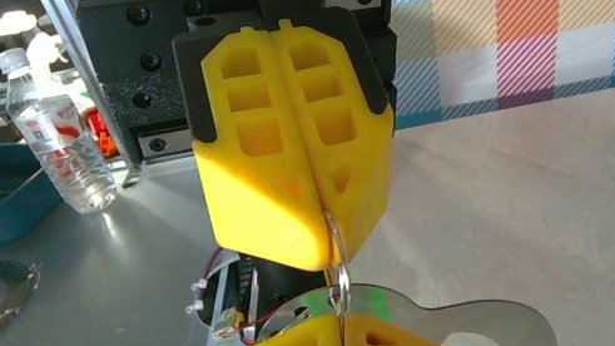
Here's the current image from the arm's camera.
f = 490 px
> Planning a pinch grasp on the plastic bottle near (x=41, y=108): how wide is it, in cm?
7.1
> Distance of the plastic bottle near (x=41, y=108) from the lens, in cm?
60.0
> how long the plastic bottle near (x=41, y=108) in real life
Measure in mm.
232
